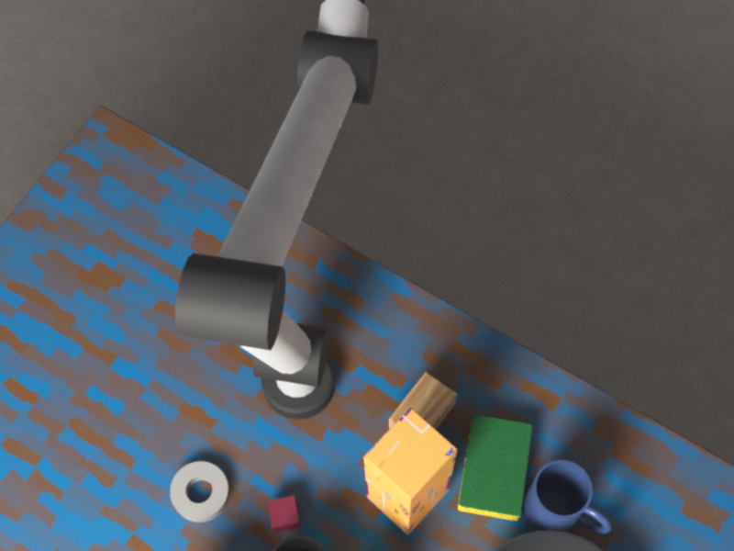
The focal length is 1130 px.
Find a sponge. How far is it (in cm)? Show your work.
Position in the image: (495, 467)
Endpoints: (488, 515), (503, 419)
Apparent size = √((503 - 488)² + (515 - 419)²) = 97 px
Physical size ≈ 11.7 cm
Distance from the camera = focal length · physical size / apparent size = 1130 · 11.7 / 97 = 136.3 cm
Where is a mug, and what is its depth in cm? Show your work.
Position in the image: (562, 498)
Endpoints: (567, 529), (570, 462)
Apparent size = √((570 - 567)² + (529 - 462)²) = 67 px
Physical size ≈ 7.8 cm
Distance from the camera = focal length · physical size / apparent size = 1130 · 7.8 / 67 = 131.6 cm
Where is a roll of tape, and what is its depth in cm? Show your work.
Position in the image: (188, 479)
Endpoints: (179, 470), (220, 512)
Apparent size = √((220 - 179)² + (512 - 470)²) = 59 px
Physical size ≈ 7.2 cm
Distance from the camera = focal length · physical size / apparent size = 1130 · 7.2 / 59 = 137.9 cm
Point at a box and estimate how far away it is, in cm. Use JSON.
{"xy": [409, 470], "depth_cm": 117.4}
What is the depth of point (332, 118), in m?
1.102
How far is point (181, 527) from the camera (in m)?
1.358
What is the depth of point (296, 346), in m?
1.159
